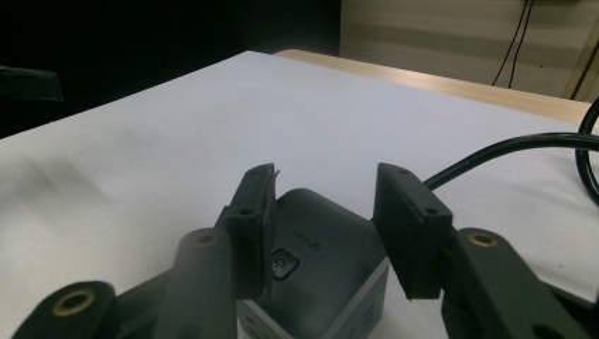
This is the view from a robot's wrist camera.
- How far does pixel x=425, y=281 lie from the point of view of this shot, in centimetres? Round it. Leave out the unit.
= 8
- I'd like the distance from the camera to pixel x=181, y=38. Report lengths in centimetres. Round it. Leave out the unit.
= 79
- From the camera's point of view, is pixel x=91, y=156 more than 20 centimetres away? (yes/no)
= yes
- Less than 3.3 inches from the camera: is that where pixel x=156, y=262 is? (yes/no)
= no
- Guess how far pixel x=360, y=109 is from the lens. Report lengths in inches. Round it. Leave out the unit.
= 13
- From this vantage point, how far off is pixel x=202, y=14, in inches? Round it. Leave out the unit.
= 32
